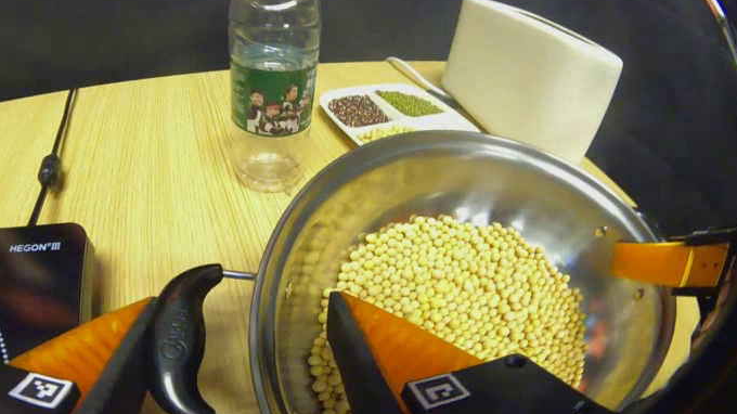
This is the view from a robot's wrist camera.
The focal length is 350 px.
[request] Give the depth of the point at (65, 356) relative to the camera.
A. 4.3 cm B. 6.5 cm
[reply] B. 6.5 cm
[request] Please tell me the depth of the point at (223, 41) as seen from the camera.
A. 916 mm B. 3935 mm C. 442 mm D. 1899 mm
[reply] C. 442 mm
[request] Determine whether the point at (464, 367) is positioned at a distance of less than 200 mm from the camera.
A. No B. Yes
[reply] B. Yes
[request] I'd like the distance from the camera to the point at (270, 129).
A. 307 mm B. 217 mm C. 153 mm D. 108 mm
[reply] B. 217 mm
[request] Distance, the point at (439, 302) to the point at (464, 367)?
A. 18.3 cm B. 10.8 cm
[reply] B. 10.8 cm
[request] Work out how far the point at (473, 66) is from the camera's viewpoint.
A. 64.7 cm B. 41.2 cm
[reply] B. 41.2 cm
